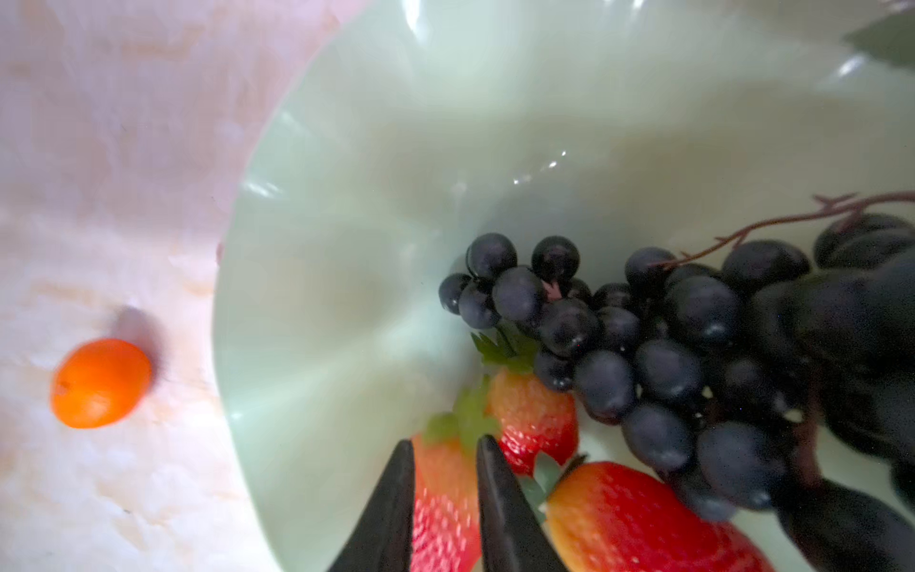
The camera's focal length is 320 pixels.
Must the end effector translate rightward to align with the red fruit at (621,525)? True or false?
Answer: true
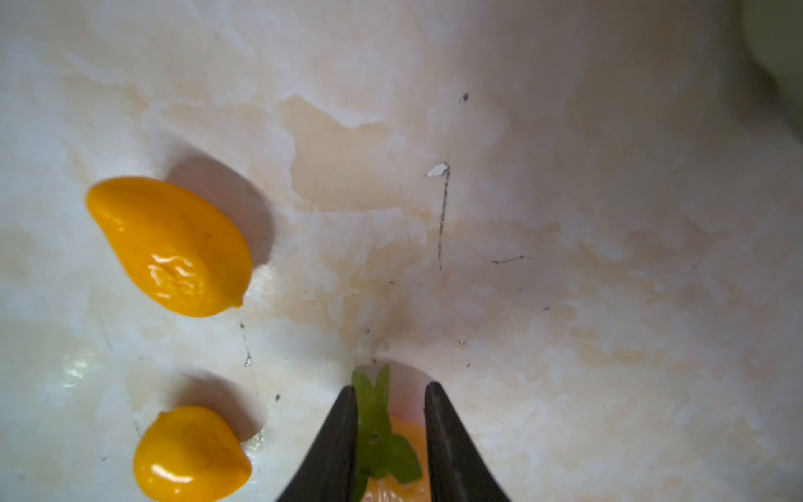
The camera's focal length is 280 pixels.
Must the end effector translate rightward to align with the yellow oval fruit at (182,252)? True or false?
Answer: false
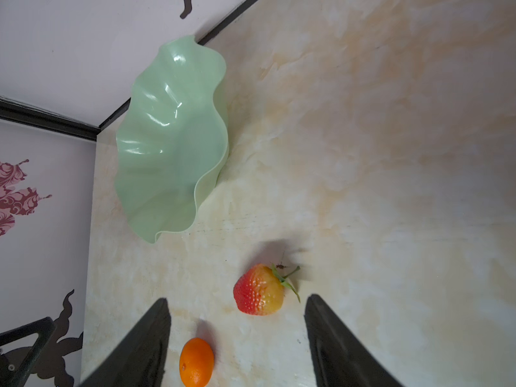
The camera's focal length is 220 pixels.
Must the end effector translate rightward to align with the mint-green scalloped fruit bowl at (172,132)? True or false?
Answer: false
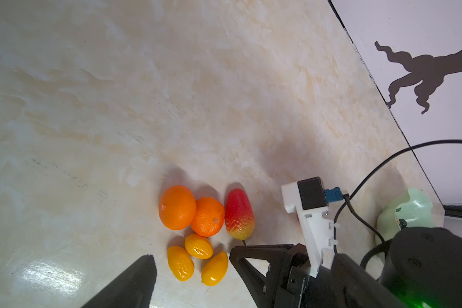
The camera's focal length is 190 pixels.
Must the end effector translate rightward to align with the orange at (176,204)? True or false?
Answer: false
